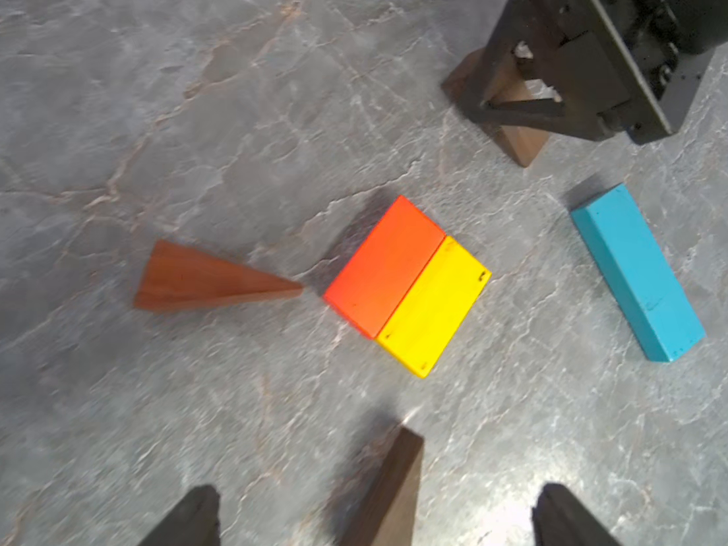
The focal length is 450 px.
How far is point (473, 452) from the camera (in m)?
0.217
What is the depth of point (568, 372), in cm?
23.5
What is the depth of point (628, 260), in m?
0.237
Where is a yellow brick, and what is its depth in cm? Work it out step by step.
Pixel: (419, 331)
Opposite edges: (399, 360), (471, 255)
Size in pixels = √((471 − 399)² + (360 − 255)²) = 127 px
Actual size ≈ 5.8 cm
Depth = focal length × actual size / size in pixels = 450 × 5.8 / 127 = 20.6 cm
